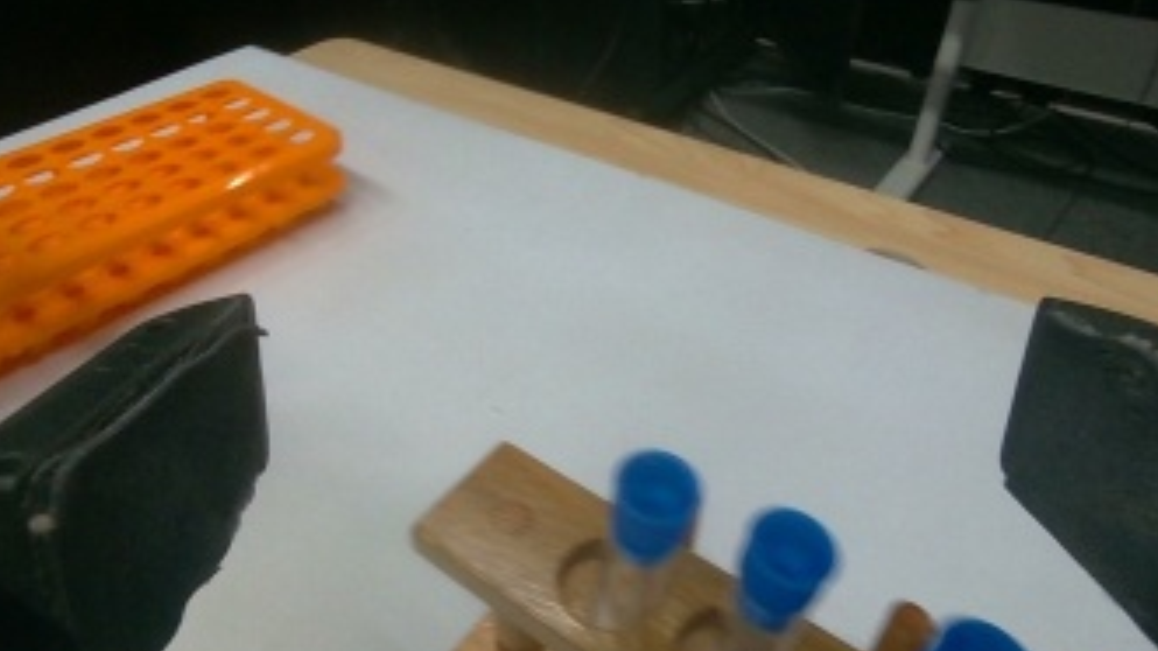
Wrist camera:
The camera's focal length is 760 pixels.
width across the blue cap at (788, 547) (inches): 0.5
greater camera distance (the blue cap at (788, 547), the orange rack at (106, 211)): orange rack
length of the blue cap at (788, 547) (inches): 0.8
